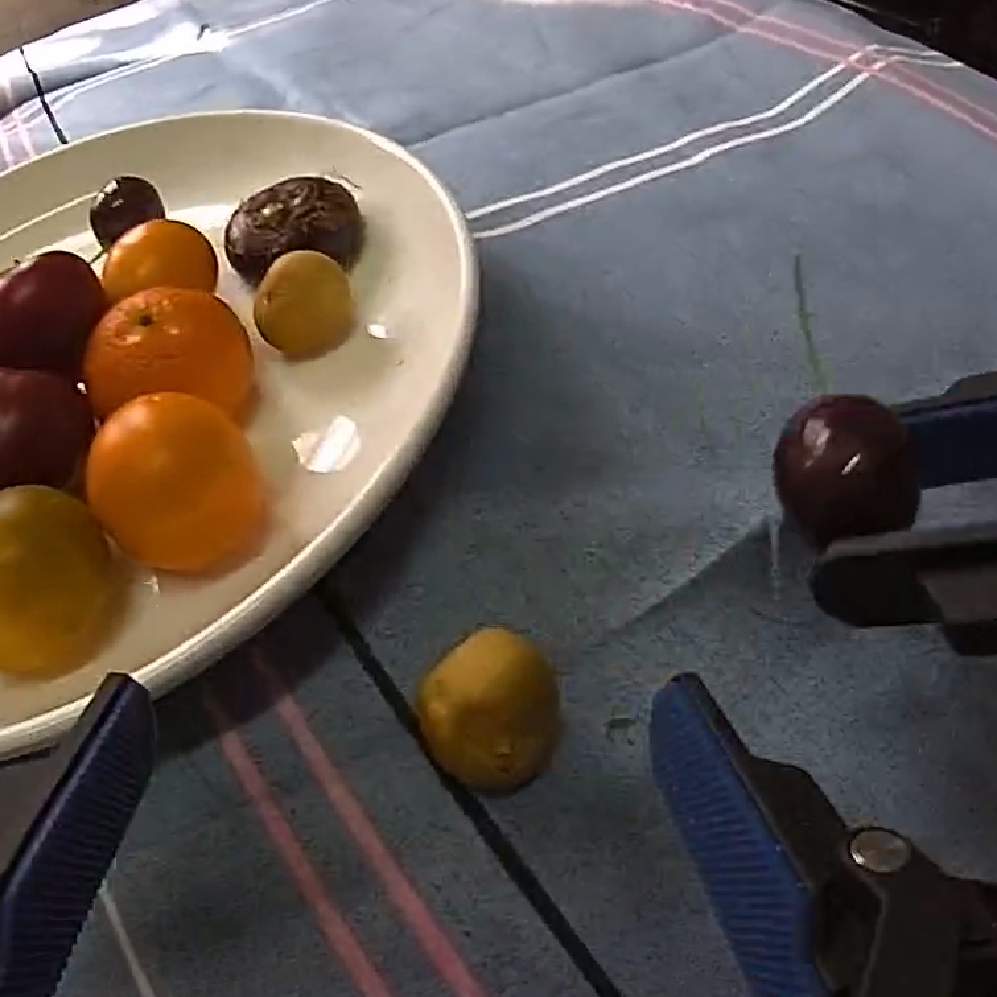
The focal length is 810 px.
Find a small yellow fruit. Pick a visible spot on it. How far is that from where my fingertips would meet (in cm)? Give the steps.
Where the fingertips would meet: pixel (398, 691), depth ≈ 13.1 cm
Small yellow fruit: pixel (489, 705), depth ≈ 13.3 cm
Forward = object depth - fingertip depth = 13.3 - 13.1 = 0.2 cm
Right of the fingertips ≈ 1.5 cm
Down from the fingertips ≈ 0.3 cm
Distance = √(forward² + right² + down²) = √(0.2² + 1.5² + 0.3²) = 1.5 cm
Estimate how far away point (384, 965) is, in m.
0.125
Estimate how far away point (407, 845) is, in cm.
14.0
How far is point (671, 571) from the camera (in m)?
0.164
